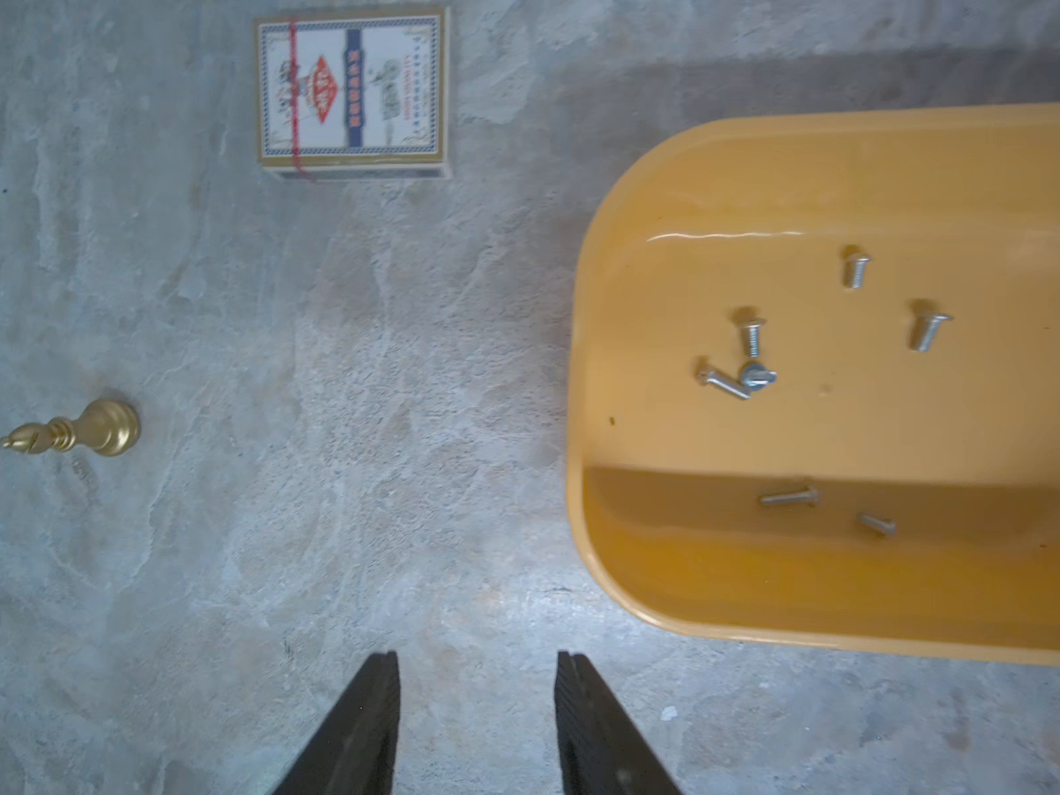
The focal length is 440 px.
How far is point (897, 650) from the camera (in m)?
0.150
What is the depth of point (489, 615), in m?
0.233
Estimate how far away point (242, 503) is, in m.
0.242
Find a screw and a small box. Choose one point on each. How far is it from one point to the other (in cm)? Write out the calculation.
Screw: at (808, 495), depth ≈ 20.6 cm
Small box: at (353, 70), depth ≈ 19.3 cm
Offset across the image ≈ 27.1 cm
Depth offset = 20.6 − 19.3 = 1.3 cm
Straight-line distance = √(offset across the image² + depth offset²) = √(27.1² + 1.3²) = 27.1 cm
